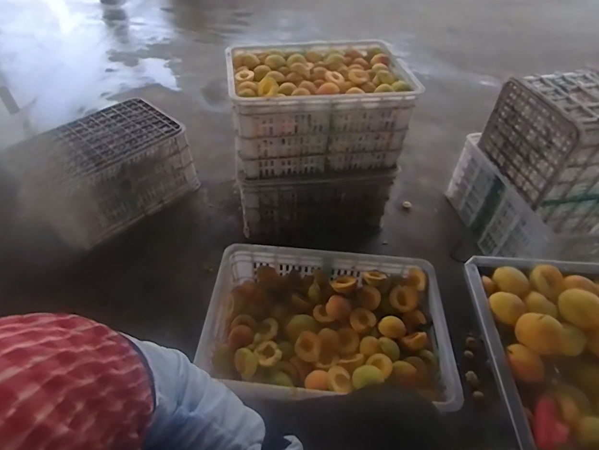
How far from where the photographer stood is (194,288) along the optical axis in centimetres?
124.6

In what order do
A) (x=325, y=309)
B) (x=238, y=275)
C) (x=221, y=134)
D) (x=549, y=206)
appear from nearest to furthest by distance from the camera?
1. (x=325, y=309)
2. (x=238, y=275)
3. (x=549, y=206)
4. (x=221, y=134)

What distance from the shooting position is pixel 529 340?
1.892 feet

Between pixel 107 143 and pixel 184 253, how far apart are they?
1.561 feet

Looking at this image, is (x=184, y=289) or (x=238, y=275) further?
(x=184, y=289)

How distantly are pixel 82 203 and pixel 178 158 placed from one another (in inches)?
14.56

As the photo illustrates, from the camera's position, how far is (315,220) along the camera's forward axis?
1.321 meters

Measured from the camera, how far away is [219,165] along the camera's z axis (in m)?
1.729

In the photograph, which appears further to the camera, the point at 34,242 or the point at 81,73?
the point at 81,73

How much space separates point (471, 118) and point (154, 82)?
6.317 feet

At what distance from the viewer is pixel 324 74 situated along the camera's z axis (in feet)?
3.592

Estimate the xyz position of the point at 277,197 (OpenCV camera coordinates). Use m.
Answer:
(-0.074, -0.091, 1.201)

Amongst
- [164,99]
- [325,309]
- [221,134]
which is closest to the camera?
[325,309]

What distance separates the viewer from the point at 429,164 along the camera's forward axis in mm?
2095

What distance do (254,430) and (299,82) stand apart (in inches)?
36.97

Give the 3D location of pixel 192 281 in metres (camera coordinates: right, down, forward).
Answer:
(-0.373, 0.198, 1.250)

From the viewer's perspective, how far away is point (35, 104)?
84.84 inches

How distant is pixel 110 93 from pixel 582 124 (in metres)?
2.312

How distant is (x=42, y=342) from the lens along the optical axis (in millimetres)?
196

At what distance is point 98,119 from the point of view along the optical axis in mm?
1369

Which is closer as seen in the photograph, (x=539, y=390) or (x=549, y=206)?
(x=539, y=390)

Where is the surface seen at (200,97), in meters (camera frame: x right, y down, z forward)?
(-0.586, -0.752, 2.118)

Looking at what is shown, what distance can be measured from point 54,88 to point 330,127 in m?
2.093
